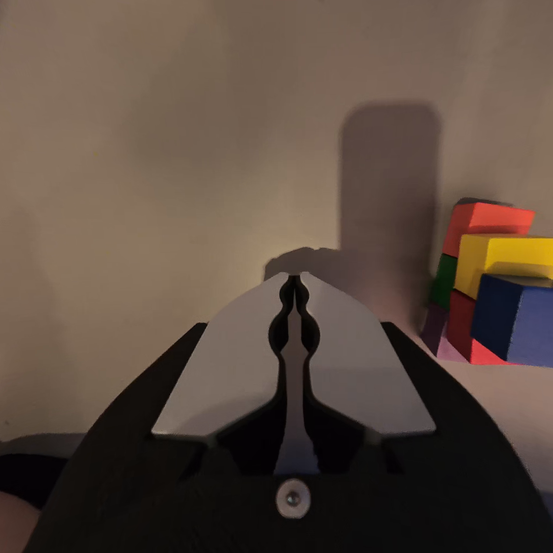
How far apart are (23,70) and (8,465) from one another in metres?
0.260

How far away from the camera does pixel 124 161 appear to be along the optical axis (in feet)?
0.578

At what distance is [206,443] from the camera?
0.062 meters

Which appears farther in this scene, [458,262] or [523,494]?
[458,262]

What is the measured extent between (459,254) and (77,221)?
210 mm

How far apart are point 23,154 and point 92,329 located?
108mm

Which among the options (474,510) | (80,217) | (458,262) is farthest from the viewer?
(80,217)

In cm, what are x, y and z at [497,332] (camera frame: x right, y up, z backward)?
(7.5, -1.9, -9.3)

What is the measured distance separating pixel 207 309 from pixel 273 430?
12.0 cm

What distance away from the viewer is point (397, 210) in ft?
0.509

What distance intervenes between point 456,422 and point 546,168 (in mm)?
148

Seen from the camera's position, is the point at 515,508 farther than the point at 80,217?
No

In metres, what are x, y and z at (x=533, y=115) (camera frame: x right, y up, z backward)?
(0.123, 0.076, -0.137)

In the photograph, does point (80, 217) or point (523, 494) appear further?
point (80, 217)

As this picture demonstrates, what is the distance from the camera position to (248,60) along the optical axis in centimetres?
15.6

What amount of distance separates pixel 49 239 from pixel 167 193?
0.271ft

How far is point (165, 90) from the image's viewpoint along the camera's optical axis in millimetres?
165

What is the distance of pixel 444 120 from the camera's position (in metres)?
0.144

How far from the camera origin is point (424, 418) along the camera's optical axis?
0.207 ft

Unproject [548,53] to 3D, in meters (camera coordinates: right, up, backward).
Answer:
(0.125, 0.101, -0.132)

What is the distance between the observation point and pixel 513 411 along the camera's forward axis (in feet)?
0.531

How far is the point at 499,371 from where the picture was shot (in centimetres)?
15.9

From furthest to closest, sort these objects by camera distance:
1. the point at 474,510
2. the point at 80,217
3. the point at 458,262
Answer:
the point at 80,217 > the point at 458,262 > the point at 474,510
